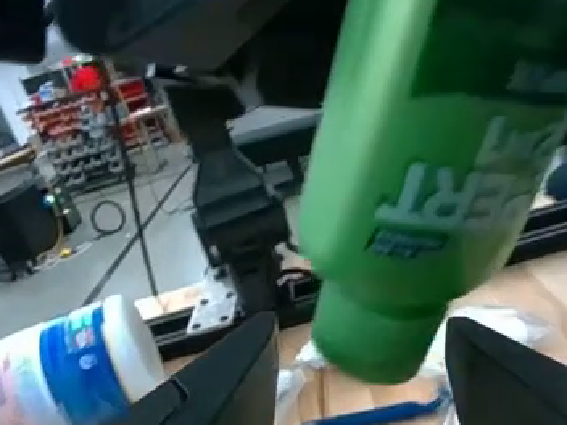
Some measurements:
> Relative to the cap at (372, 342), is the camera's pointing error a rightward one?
no
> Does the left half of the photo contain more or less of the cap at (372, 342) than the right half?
less
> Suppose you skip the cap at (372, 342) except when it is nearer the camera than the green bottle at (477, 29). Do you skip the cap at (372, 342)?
yes
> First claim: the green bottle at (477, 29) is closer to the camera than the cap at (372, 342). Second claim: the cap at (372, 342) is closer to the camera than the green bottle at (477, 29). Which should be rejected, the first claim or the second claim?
the second claim
